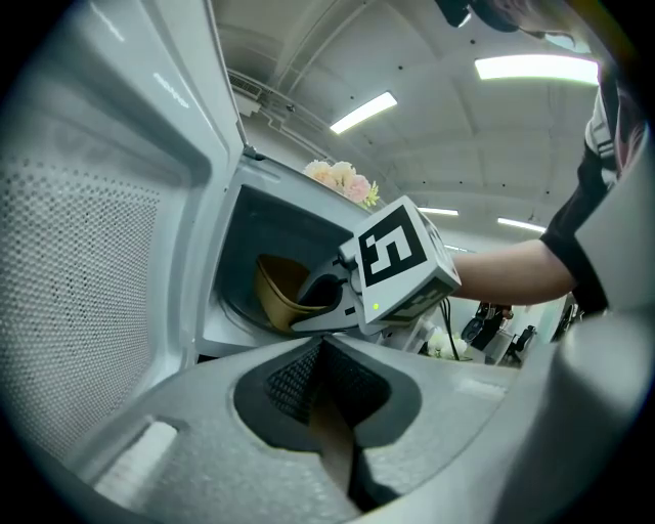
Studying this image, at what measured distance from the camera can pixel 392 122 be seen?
2258mm

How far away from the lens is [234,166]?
0.106m

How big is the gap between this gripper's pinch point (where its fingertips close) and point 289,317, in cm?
10.8

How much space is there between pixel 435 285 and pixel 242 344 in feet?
0.685

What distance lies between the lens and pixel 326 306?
21.0 cm

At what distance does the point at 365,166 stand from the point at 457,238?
3.223 meters

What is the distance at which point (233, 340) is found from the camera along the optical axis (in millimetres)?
163

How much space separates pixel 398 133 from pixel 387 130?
0.239 metres

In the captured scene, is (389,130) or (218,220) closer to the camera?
(218,220)

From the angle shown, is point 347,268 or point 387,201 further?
point 387,201

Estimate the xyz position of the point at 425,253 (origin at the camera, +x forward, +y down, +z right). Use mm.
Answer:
(85, -4, 61)

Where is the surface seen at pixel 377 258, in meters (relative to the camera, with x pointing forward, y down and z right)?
(0.117, -0.001, 0.040)

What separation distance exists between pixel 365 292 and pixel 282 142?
3.733 metres

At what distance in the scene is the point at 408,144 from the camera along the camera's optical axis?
2.625m

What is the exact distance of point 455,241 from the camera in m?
3.578

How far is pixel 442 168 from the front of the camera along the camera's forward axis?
2745 mm

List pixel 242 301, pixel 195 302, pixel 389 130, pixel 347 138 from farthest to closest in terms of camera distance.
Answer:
1. pixel 347 138
2. pixel 389 130
3. pixel 242 301
4. pixel 195 302

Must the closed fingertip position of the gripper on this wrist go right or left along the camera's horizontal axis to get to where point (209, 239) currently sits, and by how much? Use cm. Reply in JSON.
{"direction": "left", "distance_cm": 10.7}

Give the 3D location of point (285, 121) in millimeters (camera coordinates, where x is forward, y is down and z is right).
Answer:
(2332, -2672, -777)

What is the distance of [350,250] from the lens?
0.483 ft

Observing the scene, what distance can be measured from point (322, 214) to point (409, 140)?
3.811 m

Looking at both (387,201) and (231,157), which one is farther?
(387,201)

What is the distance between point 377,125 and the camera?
248.9cm

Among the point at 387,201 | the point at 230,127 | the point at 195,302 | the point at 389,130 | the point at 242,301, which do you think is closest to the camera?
the point at 230,127

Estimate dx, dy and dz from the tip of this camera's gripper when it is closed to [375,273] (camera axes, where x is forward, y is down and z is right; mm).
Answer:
(5, -43, 30)

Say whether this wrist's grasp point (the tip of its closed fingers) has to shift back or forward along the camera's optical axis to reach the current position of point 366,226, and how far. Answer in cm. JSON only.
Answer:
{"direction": "forward", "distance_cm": 2.7}

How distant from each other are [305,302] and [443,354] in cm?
43.4
